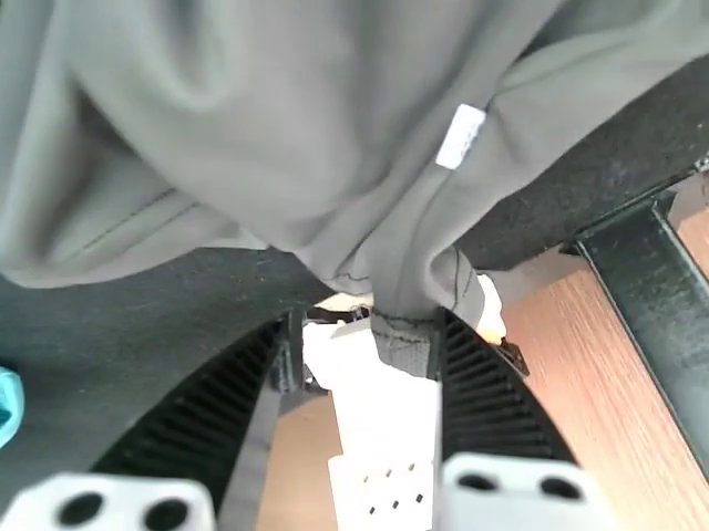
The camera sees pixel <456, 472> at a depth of 3.1 in.
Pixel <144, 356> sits 8.8 in from the camera.
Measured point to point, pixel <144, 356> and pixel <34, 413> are 2.6 in apart.
